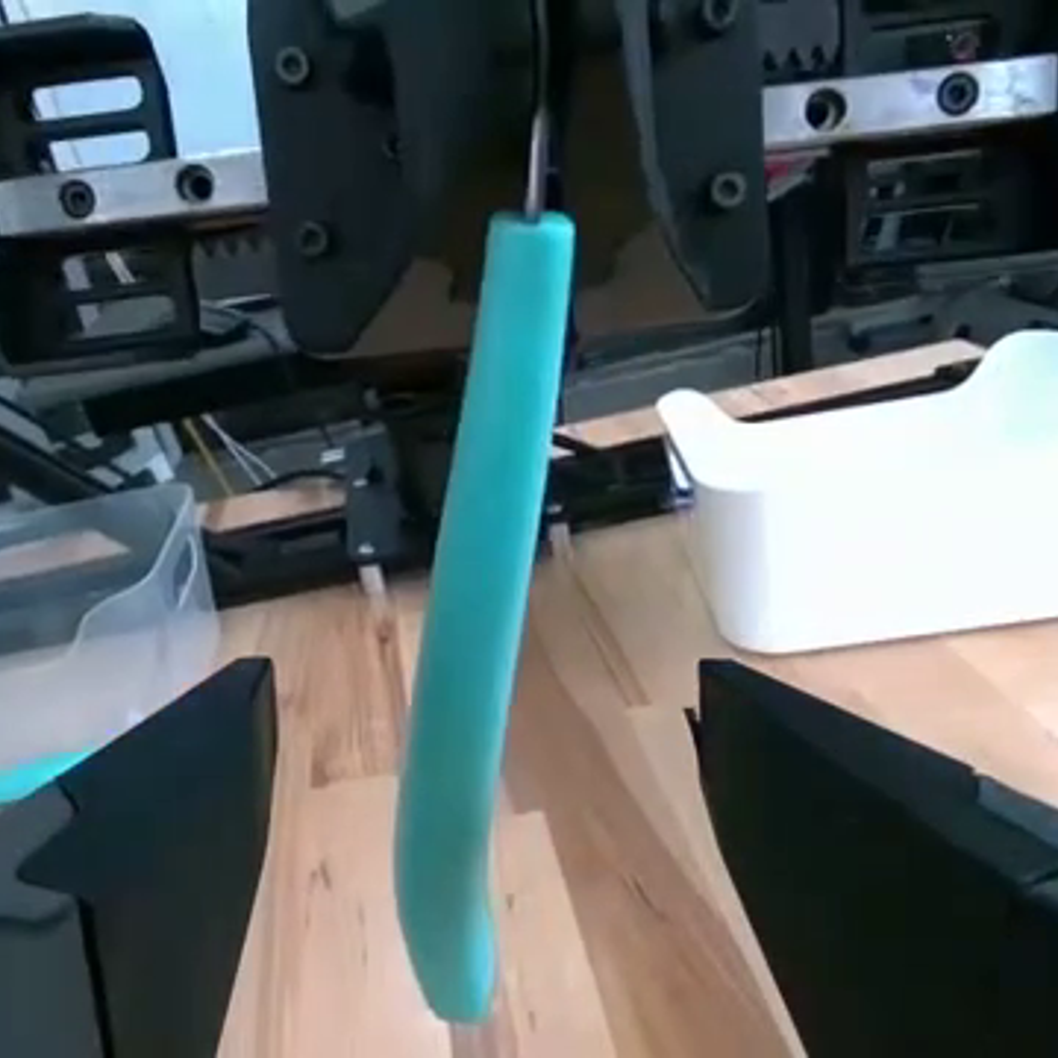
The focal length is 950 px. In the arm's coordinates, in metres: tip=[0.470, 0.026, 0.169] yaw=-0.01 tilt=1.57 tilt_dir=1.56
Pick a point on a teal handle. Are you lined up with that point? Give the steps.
Teal handle: pixel (515, 371)
Where the gripper would land if lowered straight down: (498, 688)
Gap right in the picture ≈ 0.008 m
Gap up in the picture ≈ 0.000 m
Picture right, in the arm's axes = (cos(yaw), sin(yaw)) = (cos(-0.01), sin(-0.01)) = (1.000, -0.010)
Picture up, in the arm's axes = (-sin(yaw), cos(yaw)) = (0.010, 1.000)
Move = gap right · picture right + gap up · picture up = 0.008 · (1.000, -0.010) + 0.000 · (0.010, 1.000) = (0.008, 0.000) m
Target = tip + move = (0.470, 0.026) + (0.008, 0.000) = (0.478, 0.026) m
Distance to move = √(0.008² + 0.000²) = 0.008 m
Lined up (within 0.02 m)? 0.008 < 0.02, so yes
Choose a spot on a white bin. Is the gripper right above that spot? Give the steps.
White bin: pixel (927, 515)
Where the gripper would land if lowered straight down: (498, 688)
Gap right in the picture ≈ 0.173 m
Gap up in the picture ≈ 0.247 m
Picture right, in the arm's axes = (cos(yaw), sin(yaw)) = (cos(-0.01), sin(-0.01)) = (1.000, -0.010)
Picture up, in the arm's axes = (-sin(yaw), cos(yaw)) = (0.010, 1.000)
Move = gap right · picture right + gap up · picture up = 0.173 · (1.000, -0.010) + 0.247 · (0.010, 1.000) = (0.175, 0.245) m
Target = tip + move = (0.470, 0.026) + (0.175, 0.245) = (0.645, 0.271) m
Distance to move = √(0.175² + 0.245²) = 0.301 m
Lined up (within 0.02 m)? 0.301 ≥ 0.02, so no
